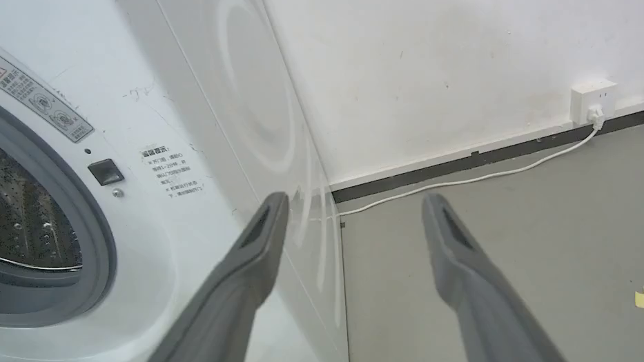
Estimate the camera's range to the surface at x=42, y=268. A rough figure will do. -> 506 millimetres
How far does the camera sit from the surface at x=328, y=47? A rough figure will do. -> 747 millimetres
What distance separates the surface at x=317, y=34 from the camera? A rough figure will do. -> 733 millimetres
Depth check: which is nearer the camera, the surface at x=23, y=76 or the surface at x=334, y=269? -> the surface at x=23, y=76
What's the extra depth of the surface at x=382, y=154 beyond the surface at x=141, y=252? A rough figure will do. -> 517 millimetres
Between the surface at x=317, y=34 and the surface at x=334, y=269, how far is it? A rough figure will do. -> 502 millimetres
